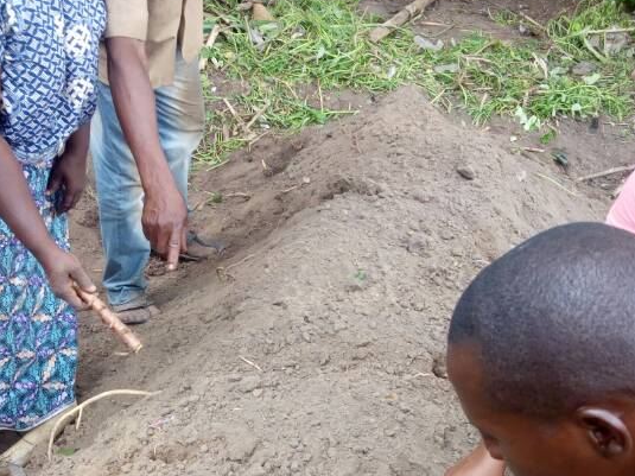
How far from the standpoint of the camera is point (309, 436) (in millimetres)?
2500

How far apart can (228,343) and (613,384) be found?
1.99 meters

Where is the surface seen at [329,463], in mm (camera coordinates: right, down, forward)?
(30, 570, 2423)

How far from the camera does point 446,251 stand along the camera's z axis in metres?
3.64

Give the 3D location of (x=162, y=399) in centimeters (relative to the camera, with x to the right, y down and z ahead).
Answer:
(-46, 48, 283)

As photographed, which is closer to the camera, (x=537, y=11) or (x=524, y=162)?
(x=524, y=162)

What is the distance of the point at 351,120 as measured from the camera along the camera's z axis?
4.75 metres

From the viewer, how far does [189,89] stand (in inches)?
137

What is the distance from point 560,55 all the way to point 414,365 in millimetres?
3240

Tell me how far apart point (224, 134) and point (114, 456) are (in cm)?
258

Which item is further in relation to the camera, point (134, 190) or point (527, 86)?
point (527, 86)

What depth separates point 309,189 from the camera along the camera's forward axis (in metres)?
4.27

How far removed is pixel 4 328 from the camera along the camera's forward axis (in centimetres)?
284

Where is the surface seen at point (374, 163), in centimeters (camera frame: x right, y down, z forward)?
(24, -31, 416)

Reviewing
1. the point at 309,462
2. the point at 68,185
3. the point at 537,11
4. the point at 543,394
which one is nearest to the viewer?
the point at 543,394

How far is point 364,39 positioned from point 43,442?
3.26m

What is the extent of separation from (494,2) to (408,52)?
1.16 meters

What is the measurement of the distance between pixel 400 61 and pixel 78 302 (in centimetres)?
339

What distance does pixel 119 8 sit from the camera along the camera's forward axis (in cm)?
281

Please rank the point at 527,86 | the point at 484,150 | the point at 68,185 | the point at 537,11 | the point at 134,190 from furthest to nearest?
the point at 537,11 > the point at 527,86 > the point at 484,150 > the point at 134,190 > the point at 68,185

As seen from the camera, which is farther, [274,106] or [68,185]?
[274,106]

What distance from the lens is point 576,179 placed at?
4703 mm

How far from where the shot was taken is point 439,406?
2.78 meters
